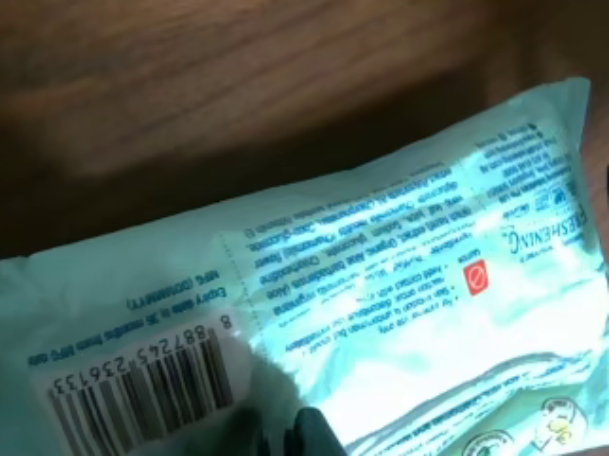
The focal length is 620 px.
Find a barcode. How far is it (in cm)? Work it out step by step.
Pixel: (161, 394)
Edges: (65, 433), (224, 367)
Size in pixels = √((224 - 65)² + (433 - 367)²) = 172 px
Real size ≈ 2.2 cm
Depth = focal length · real size / size in pixels = 620 · 2.2 / 172 = 7.9 cm
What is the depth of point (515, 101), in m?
0.12
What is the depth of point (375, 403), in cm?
9.8
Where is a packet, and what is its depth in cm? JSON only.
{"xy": [381, 292], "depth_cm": 9.6}
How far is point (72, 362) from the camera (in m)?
0.08
